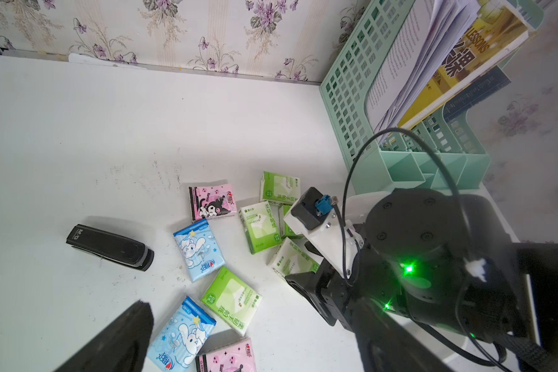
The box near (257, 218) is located 0.26 meters from the end effector's fingertips.
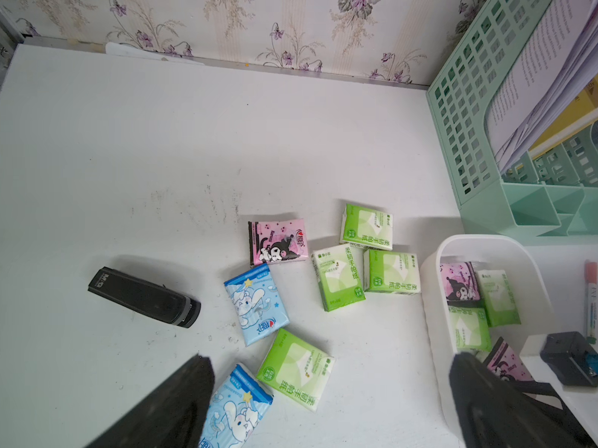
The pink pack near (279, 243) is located 0.24 meters from the end effector's fingertips.
